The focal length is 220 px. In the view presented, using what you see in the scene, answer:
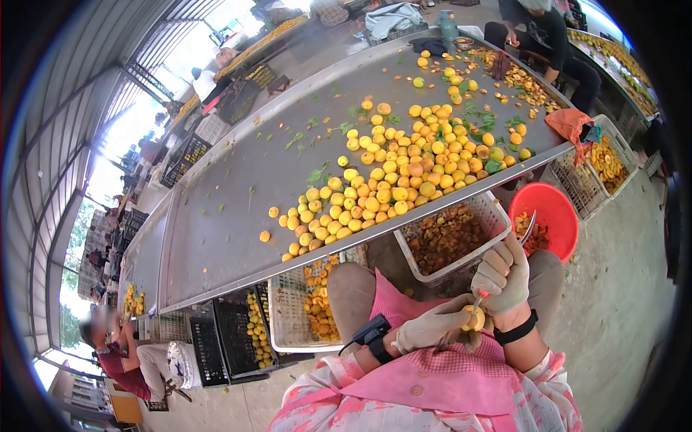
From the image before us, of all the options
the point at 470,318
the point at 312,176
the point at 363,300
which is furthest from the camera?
the point at 312,176

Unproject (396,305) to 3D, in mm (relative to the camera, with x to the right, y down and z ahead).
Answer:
(150, 219, 601)

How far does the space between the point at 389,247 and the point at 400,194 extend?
1.419 ft

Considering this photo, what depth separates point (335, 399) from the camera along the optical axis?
0.247 m

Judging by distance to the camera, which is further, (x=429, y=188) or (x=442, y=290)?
(x=442, y=290)

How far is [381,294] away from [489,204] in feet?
1.563

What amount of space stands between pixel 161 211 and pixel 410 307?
215.5cm

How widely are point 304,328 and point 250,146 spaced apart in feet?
3.238

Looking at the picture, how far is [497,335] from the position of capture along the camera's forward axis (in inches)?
10.09

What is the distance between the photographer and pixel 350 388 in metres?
0.268

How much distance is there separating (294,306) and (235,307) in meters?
0.438

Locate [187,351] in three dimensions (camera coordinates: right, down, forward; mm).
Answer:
(-938, 729, 926)

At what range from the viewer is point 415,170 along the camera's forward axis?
1.807 ft

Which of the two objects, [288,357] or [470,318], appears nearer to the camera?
[470,318]

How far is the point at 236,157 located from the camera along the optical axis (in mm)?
1122

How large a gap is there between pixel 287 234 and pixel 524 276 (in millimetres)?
668

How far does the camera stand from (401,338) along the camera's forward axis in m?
0.318

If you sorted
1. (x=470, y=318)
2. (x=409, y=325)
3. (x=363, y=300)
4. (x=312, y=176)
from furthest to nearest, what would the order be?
(x=312, y=176)
(x=363, y=300)
(x=409, y=325)
(x=470, y=318)

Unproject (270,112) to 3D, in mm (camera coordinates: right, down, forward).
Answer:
(-436, -690, 1121)

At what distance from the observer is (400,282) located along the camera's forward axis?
92.0 cm

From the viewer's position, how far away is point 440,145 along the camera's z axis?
54.4 cm

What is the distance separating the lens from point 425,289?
32.75 inches

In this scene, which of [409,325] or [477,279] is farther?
[409,325]
